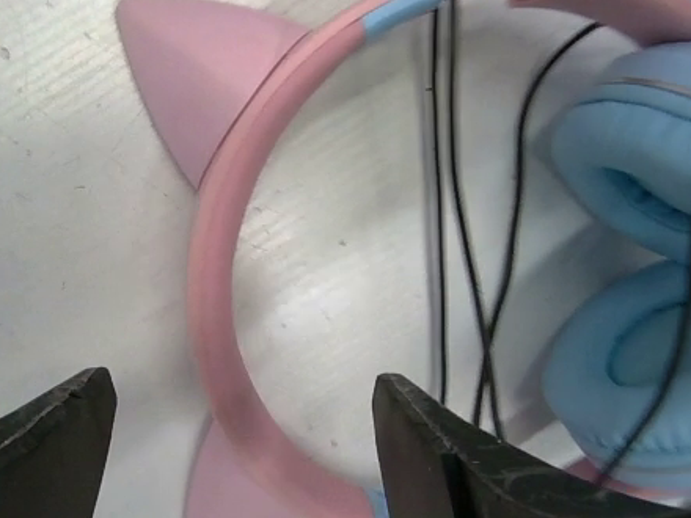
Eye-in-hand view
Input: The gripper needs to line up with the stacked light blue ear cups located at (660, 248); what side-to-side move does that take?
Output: Right by 12.6 centimetres.
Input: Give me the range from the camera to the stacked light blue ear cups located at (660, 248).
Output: Roughly 18.6 centimetres.
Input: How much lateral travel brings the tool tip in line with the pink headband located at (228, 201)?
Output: Left by 0.4 centimetres.
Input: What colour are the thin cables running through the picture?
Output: The thin cables are black.
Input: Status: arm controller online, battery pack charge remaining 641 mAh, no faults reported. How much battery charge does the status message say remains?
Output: 641 mAh
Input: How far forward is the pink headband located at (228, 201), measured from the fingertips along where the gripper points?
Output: Roughly 4.8 centimetres.
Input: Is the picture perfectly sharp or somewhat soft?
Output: Somewhat soft
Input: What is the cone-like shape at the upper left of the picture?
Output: It is a pink cat-ear shape attached to a headband.
